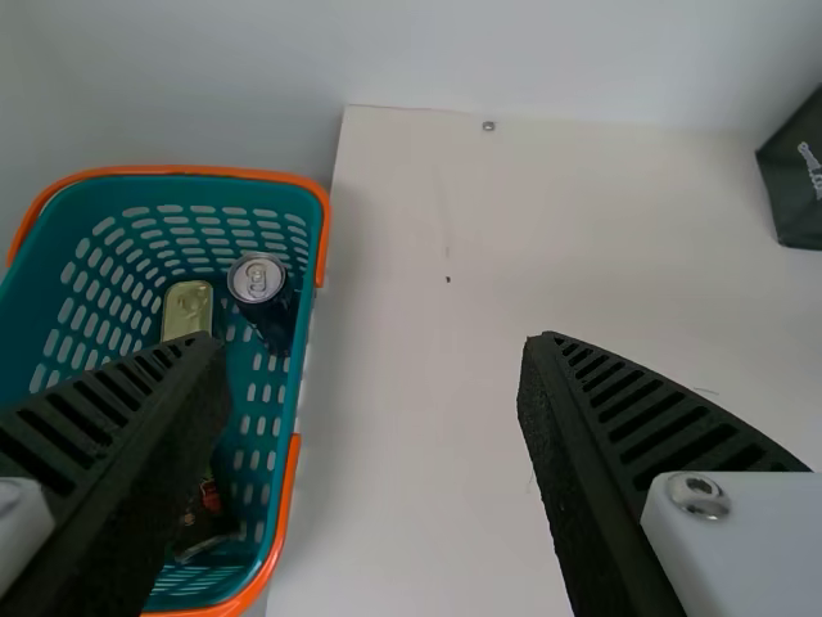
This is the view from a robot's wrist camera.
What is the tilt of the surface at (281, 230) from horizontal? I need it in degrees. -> About 83 degrees
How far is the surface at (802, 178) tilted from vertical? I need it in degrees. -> About 0 degrees
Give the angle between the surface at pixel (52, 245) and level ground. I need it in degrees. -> About 84 degrees
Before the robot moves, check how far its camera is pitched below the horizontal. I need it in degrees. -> About 66 degrees
